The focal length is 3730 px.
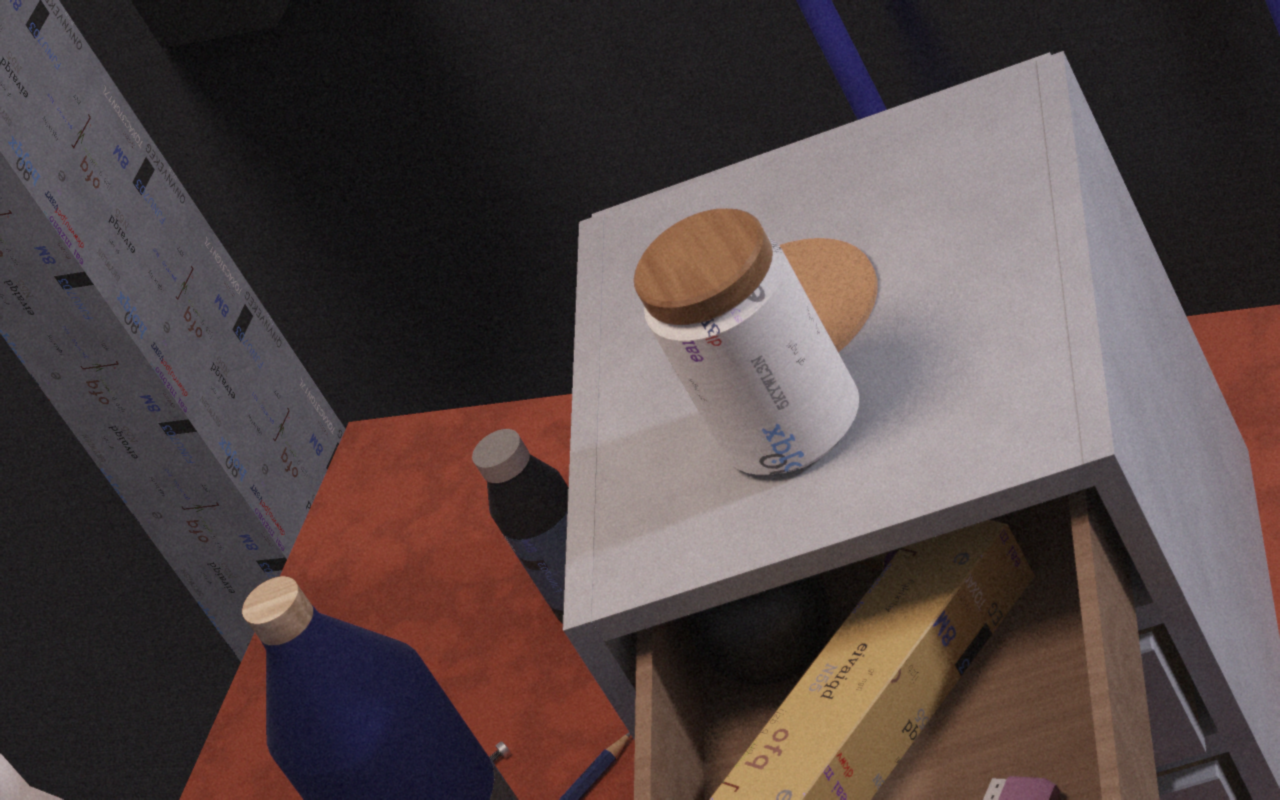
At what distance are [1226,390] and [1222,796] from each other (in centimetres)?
37.7

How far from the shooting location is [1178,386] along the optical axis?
1878 millimetres

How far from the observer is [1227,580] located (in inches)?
71.98

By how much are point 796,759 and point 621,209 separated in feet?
1.26

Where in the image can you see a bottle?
(528, 510)

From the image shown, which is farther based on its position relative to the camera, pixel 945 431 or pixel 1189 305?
pixel 1189 305

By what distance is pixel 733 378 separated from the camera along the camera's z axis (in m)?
1.68

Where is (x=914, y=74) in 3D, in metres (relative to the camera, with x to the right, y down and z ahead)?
(0.264, -0.313, 3.595)

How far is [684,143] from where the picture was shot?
3678 millimetres

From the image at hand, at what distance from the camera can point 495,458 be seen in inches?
83.07

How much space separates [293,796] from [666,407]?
49.0 cm

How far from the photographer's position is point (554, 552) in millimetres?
2138

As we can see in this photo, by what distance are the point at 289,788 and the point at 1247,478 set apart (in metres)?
0.59

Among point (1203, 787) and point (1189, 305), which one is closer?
point (1203, 787)

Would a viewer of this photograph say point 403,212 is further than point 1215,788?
Yes

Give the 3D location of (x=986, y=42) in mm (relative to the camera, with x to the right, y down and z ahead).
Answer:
(332, -343, 3582)

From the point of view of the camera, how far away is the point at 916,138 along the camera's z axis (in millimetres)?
1872

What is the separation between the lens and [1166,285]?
195.0 cm
